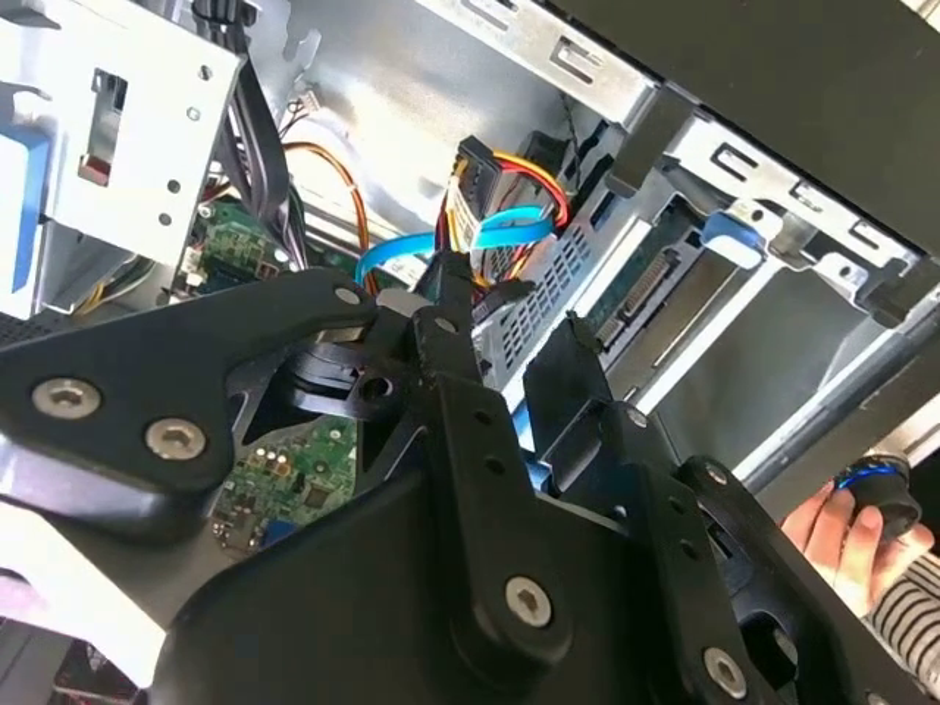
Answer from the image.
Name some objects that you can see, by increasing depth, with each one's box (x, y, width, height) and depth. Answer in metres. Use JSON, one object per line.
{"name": "green circuit board", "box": [585, 206, 113, 127], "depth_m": 0.173}
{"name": "black cable bundle", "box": [192, 0, 115, 269], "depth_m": 0.179}
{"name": "black cable connector", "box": [458, 137, 44, 83], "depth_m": 0.181}
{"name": "red and yellow wire", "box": [494, 151, 76, 77], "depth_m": 0.196}
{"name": "blue cable", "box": [355, 206, 199, 77], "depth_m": 0.219}
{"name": "green circuit board", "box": [194, 201, 208, 93], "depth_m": 0.312}
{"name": "green circuit board", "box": [213, 417, 144, 137], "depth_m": 0.410}

